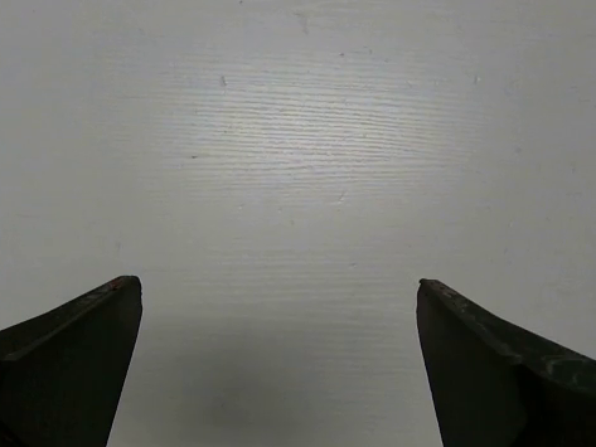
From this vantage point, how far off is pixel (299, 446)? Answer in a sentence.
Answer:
Seen from the camera, pixel (299, 446) lies at a depth of 32.2 cm.
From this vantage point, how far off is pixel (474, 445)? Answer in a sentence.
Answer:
Seen from the camera, pixel (474, 445) lies at a depth of 10.0 cm.
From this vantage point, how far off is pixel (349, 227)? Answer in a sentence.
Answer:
Seen from the camera, pixel (349, 227) lies at a depth of 32.3 cm.
